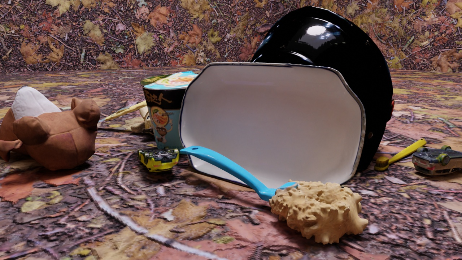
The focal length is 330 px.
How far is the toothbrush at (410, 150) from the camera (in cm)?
54.7
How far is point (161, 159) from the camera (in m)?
0.472
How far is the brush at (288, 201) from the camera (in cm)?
38.6
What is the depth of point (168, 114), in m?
0.508
